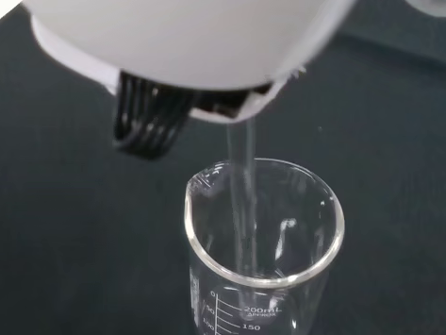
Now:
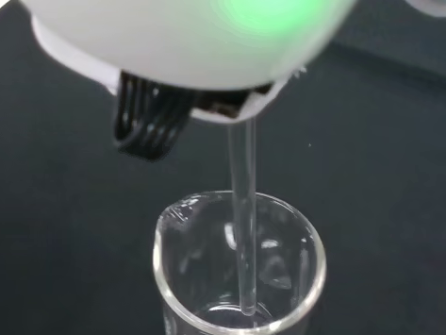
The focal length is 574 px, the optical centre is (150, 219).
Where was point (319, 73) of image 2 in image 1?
[329, 62]
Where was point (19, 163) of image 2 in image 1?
[44, 146]
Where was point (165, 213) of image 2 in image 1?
[193, 180]
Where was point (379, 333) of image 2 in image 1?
[390, 300]
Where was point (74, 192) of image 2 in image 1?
[97, 173]
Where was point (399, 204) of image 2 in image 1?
[407, 183]
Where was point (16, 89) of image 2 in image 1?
[39, 77]
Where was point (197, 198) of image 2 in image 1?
[221, 166]
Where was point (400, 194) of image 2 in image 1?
[408, 174]
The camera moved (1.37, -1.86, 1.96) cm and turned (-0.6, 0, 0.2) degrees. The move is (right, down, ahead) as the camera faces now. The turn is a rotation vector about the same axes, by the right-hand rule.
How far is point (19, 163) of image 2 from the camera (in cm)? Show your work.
Same point in image 1: (44, 146)
Lens distortion: small
Without the rotation = (44, 146) rotated by (0.6, 0, -0.2) degrees = (44, 140)
Disparity in x = 44 - 19 = 25 px
Pixels from centre = 44 - 150 = -106 px
Depth = (focal length * move right - pixels from centre * move ahead) / disparity = (574 * 1.37 - (-106) * 1.96) / 25 = (786.38 - (-207.76)) / 25 = 994.14 / 25 = 39.8 cm
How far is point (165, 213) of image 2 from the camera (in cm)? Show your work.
Same point in image 1: (193, 180)
Lens distortion: small
Without the rotation = (193, 180) rotated by (0.6, 0, -0.2) degrees = (193, 174)
Disparity in y = 174 - 213 = -39 px
Pixels from centre = 174 - 219 = -45 px
Depth = (focal length * move down - pixels from centre * move ahead) / disparity = (574 * (-1.86) - (-45) * 1.96) / (-39) = (-1067.64 - (-88.2)) / (-39) = -979.44 / (-39) = 25.1 cm
